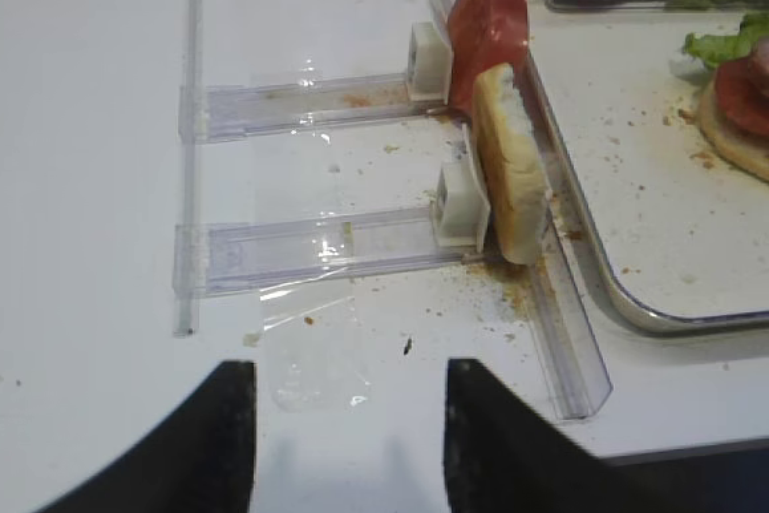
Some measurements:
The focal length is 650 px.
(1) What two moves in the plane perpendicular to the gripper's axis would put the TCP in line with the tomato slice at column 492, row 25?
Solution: It's 7.6 centimeters right and 5.7 centimeters up in the gripper's frame.
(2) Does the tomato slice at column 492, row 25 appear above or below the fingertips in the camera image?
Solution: In the camera image, the tomato slice at column 492, row 25 is above the fingertips.
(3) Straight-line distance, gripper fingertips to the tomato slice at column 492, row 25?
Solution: The gap is 26.5 centimeters.
